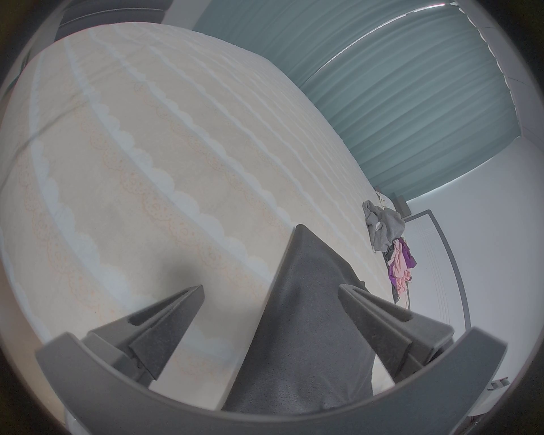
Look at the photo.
> What distance separates the point at <335, 312> from the camera?
Roughly 14.7cm
> What's the camera depth reading for the point at <389, 262>?
Roughly 52.6cm
> Out of the point at <241, 185> and the point at <195, 235>, which one is the farther away?
The point at <241, 185>
> what is distance of the point at <336, 94> to the camera
Roughly 102.6cm
> distance from the point at <336, 94> to the point at <389, 262>?
Roughly 142.0cm
> I need to know if the point at <148, 138> is closer than 20cm to the camera.
Yes
> Find the real distance, not the image one, between the point at <241, 185> and the point at <374, 244>.
Roughly 47.0cm
> Checking: how far is the point at <195, 235> from the point at <148, 138>?
Roughly 10.5cm
